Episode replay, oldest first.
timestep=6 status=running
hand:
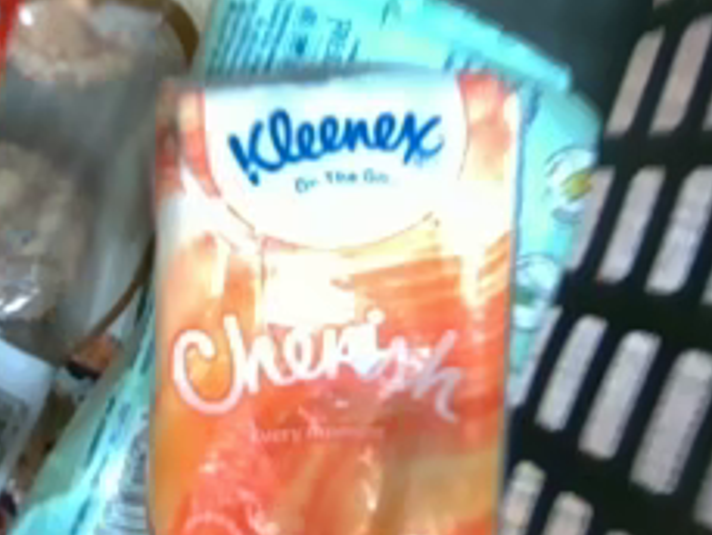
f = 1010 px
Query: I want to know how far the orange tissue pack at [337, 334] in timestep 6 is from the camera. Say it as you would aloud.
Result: fourteen centimetres
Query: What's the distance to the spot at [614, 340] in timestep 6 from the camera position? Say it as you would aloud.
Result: twenty-two centimetres
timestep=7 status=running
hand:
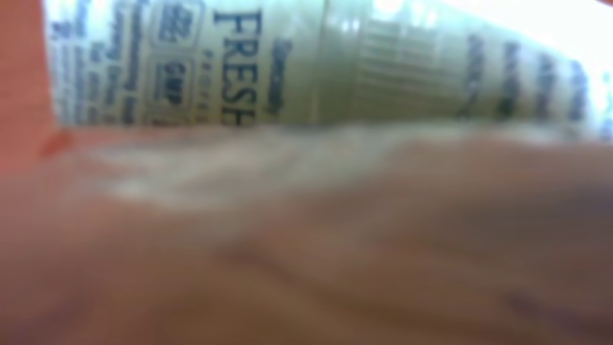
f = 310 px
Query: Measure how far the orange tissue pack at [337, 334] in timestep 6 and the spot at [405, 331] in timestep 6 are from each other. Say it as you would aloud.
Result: one centimetre
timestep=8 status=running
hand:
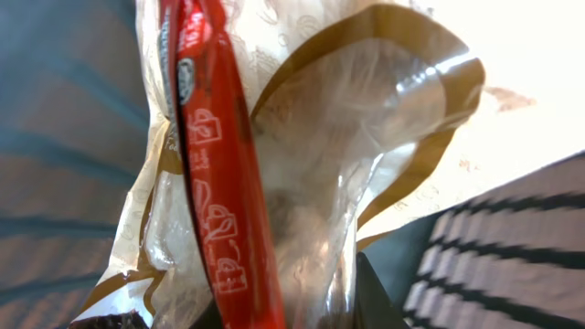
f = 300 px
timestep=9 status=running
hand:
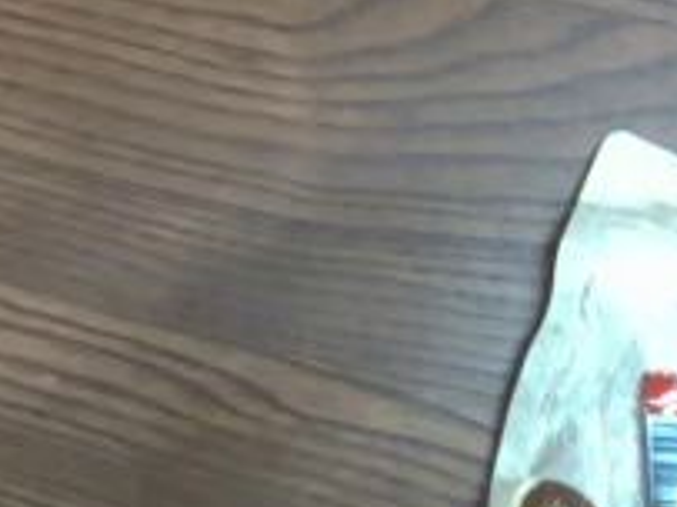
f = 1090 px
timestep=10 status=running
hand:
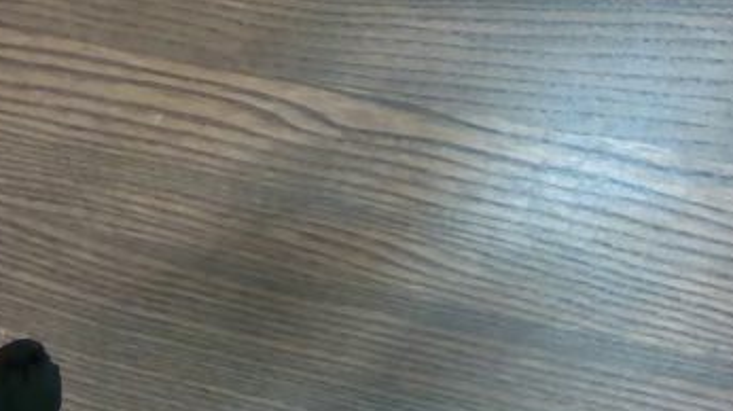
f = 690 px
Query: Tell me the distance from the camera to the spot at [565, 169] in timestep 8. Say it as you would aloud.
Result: nineteen centimetres
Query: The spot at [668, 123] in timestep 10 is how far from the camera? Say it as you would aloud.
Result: twenty-five centimetres
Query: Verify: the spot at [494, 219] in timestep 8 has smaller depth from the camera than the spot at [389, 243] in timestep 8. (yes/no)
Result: yes
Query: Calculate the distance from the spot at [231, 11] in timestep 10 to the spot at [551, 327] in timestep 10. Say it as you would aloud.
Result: eighteen centimetres
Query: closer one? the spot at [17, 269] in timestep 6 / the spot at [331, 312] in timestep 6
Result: the spot at [331, 312] in timestep 6
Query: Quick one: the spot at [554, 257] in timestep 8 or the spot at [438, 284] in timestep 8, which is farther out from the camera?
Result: the spot at [438, 284] in timestep 8
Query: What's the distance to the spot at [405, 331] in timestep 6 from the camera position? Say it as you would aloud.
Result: fourteen centimetres
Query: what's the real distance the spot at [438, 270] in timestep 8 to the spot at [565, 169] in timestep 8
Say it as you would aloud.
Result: thirteen centimetres
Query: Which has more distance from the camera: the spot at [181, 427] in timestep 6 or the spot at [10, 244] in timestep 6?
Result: the spot at [10, 244] in timestep 6
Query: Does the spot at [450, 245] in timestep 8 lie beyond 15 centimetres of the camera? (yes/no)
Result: yes
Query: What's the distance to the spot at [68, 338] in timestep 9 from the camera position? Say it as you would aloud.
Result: thirty-two centimetres
